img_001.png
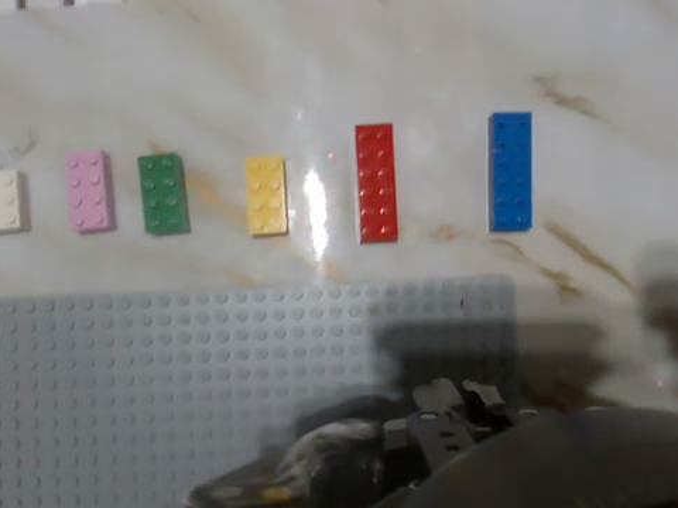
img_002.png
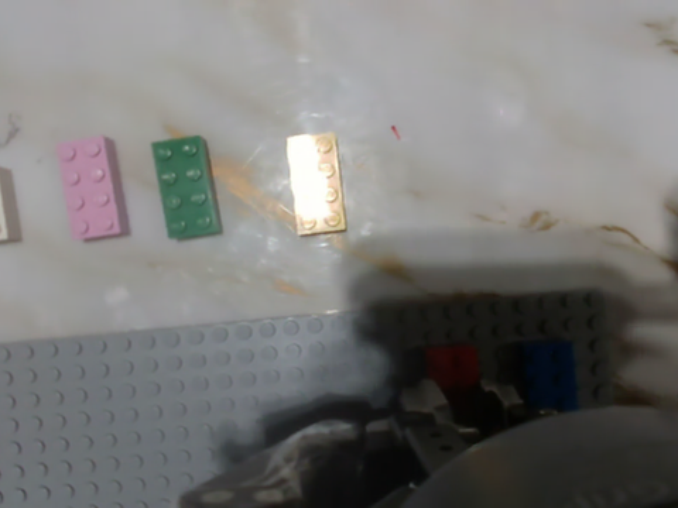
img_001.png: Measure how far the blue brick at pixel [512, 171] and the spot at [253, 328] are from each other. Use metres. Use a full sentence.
Measured in 3D, the distance from the blue brick at pixel [512, 171] to the spot at [253, 328] is 0.126 meters.
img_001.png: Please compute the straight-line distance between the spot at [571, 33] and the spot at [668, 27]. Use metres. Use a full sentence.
The estimated distance from the spot at [668, 27] to the spot at [571, 33] is 0.042 meters.
